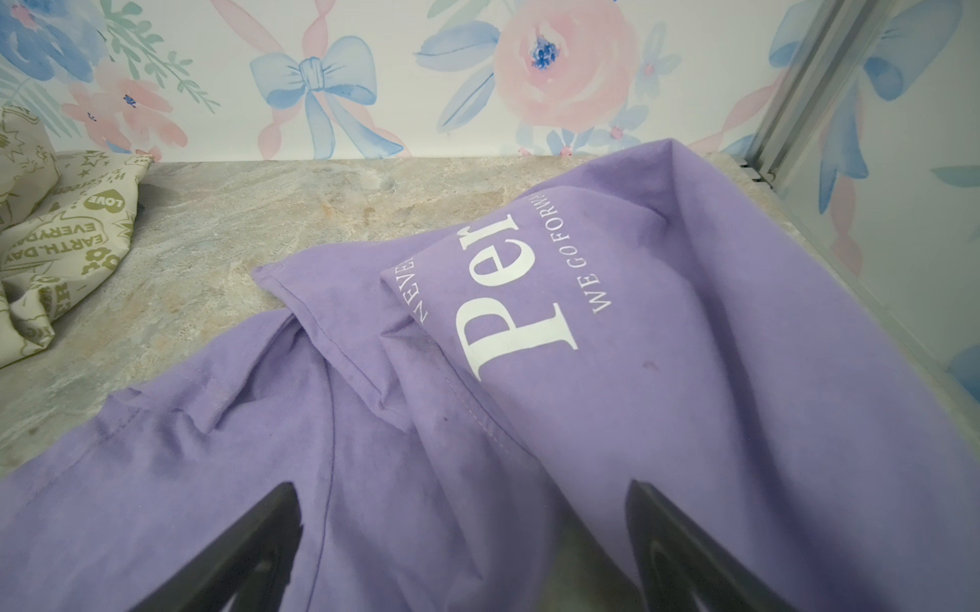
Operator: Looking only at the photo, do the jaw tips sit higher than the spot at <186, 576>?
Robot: Yes.
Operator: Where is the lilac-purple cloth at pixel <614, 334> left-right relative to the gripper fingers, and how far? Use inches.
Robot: Maybe 2.5 in to the right.
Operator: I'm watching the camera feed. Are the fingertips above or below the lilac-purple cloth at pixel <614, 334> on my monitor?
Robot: The fingertips appear below the lilac-purple cloth at pixel <614, 334> in the picture.
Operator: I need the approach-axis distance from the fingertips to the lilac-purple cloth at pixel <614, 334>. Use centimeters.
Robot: Still 6.0 cm.
